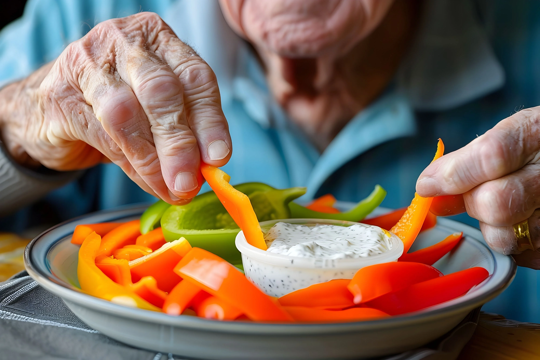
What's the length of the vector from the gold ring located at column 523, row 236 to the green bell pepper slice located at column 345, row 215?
0.114 m
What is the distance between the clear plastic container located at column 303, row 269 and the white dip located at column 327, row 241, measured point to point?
0.037 m
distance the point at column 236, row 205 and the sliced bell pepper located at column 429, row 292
0.098 m
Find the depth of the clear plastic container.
0.275 m
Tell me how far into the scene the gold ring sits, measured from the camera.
0.297 m
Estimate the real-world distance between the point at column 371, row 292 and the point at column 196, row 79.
0.142 m
